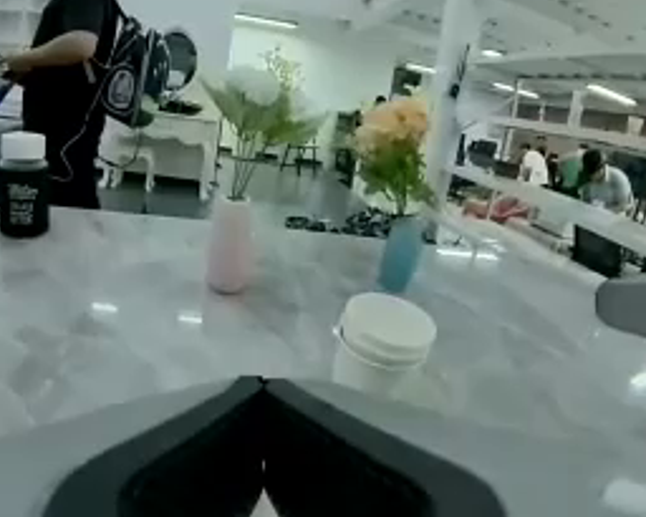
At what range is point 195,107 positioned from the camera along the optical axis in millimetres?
3061

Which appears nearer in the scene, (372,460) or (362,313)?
(372,460)

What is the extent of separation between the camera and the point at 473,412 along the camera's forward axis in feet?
1.239

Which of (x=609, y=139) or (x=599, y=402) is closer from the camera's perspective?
(x=599, y=402)

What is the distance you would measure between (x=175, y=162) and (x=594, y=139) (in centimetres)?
315.0

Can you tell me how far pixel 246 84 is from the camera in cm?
40.4

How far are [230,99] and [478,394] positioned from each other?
0.441m

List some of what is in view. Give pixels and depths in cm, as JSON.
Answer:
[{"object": "cup", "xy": [382, 341], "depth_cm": 27.9}]

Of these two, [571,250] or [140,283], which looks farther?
[571,250]

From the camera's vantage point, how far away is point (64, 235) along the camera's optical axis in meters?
0.524

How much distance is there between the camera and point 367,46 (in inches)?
209.02

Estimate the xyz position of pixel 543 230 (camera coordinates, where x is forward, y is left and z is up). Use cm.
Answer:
(318.9, -193.7, 19.3)

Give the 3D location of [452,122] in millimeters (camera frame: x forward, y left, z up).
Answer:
(2956, -1087, 1082)

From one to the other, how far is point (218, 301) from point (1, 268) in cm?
29.3

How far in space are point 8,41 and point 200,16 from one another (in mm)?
1877

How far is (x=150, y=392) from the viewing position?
309mm

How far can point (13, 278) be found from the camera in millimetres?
388

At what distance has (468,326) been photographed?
545 mm
